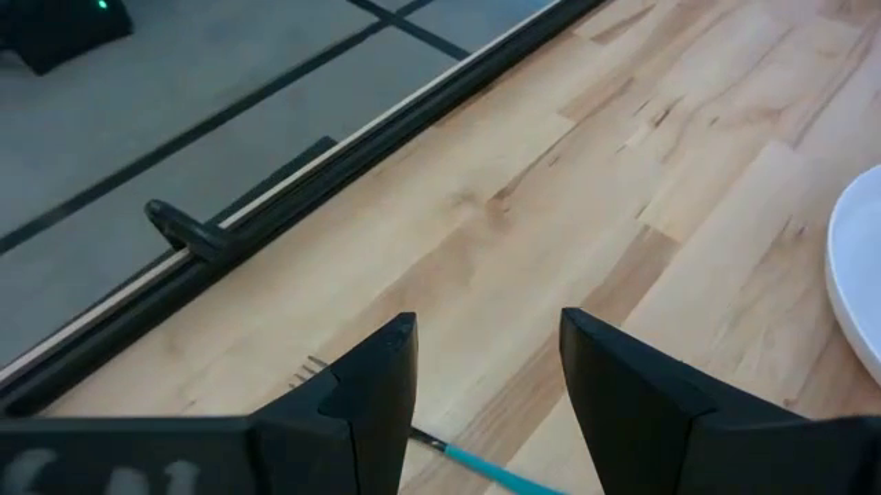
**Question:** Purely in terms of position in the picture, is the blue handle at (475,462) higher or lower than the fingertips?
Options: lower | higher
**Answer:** lower

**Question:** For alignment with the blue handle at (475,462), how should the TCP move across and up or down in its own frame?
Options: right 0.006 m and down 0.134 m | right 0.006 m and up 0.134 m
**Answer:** right 0.006 m and down 0.134 m

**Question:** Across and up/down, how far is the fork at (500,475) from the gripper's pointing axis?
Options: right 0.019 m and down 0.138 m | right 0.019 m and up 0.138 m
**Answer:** right 0.019 m and down 0.138 m

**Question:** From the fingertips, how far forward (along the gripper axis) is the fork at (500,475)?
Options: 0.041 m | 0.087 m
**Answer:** 0.087 m

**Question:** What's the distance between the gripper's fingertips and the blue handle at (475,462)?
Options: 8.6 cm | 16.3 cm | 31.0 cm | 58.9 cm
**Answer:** 16.3 cm

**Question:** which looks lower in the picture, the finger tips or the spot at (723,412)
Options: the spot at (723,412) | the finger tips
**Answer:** the spot at (723,412)

